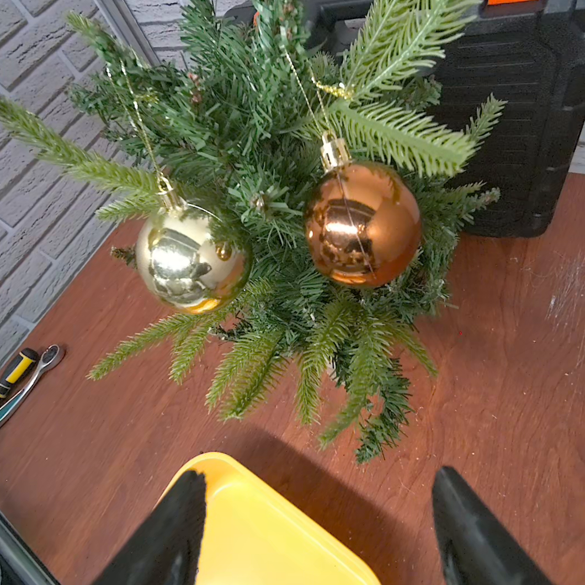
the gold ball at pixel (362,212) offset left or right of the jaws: 0.014 m to the right
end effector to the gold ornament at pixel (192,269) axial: 0.098 m
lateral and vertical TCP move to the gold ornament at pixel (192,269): 0.062 m to the left and 0.012 m up
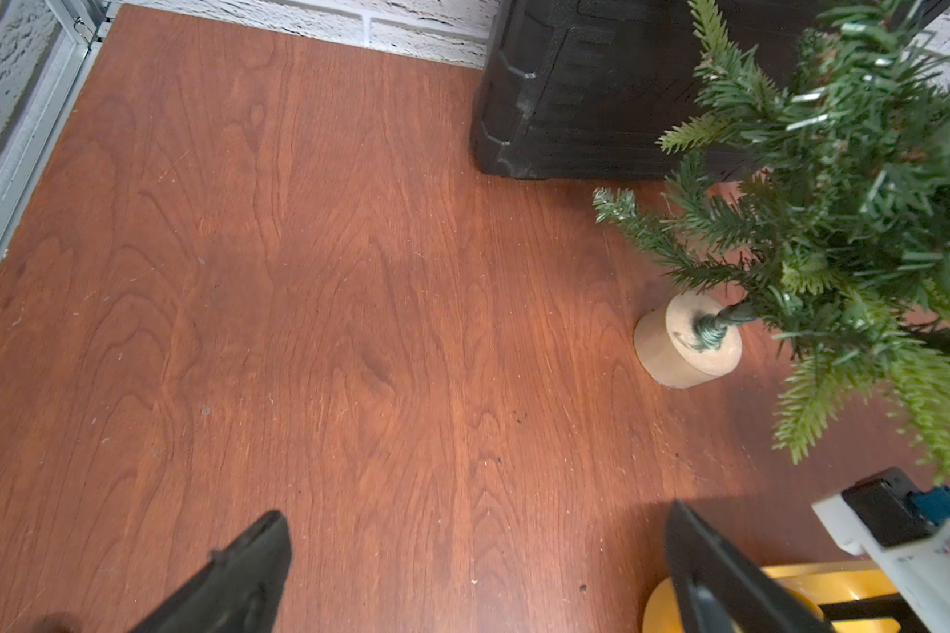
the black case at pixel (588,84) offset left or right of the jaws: 0.088 m to the right
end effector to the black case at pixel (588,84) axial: 0.290 m
